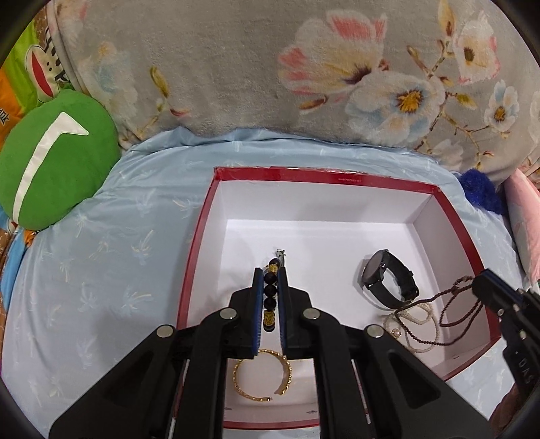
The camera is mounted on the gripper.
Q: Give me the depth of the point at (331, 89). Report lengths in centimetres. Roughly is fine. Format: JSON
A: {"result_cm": 31}
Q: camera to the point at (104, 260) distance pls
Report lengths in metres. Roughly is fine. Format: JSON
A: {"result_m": 0.23}
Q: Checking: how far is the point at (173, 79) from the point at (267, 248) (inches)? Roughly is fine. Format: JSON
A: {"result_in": 13}
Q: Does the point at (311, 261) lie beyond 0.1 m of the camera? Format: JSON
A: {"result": true}
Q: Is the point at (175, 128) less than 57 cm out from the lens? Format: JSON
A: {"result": true}
